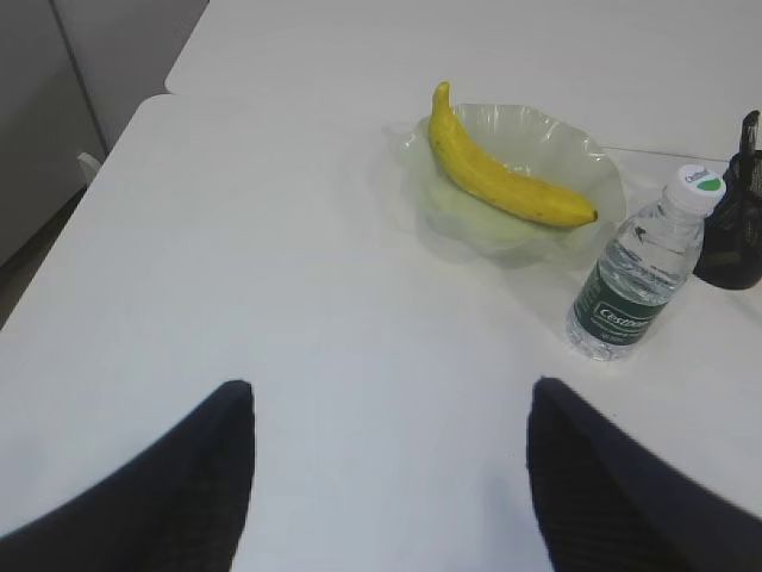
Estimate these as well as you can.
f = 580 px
Could you tell me the width of the white cap?
Answer: Approx. 3.0 centimetres
Let me know the depth of the bottle.
Answer: Approx. 40.9 centimetres
